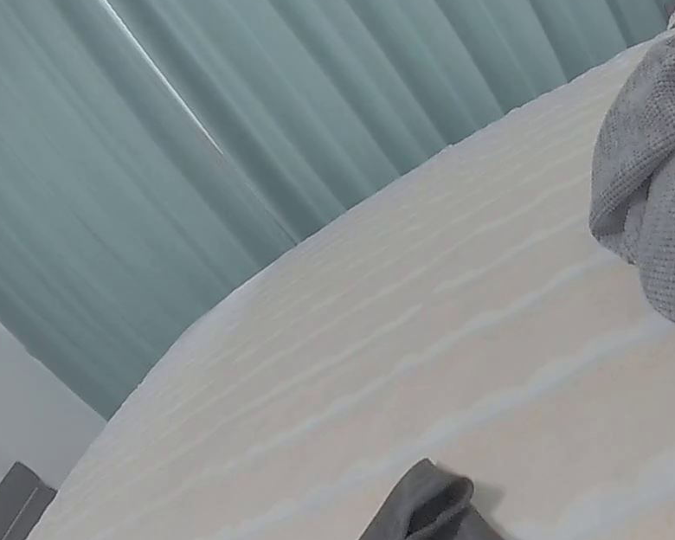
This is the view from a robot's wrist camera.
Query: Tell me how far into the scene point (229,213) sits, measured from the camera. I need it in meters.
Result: Roughly 1.647 m.
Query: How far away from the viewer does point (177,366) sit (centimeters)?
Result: Roughly 100.4 cm.
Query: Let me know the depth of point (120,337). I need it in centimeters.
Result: Roughly 204.6 cm.
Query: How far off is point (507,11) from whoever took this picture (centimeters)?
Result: Roughly 116.6 cm.
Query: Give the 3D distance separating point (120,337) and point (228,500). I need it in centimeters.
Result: Roughly 198.5 cm.
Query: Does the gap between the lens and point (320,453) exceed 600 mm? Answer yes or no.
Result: No.
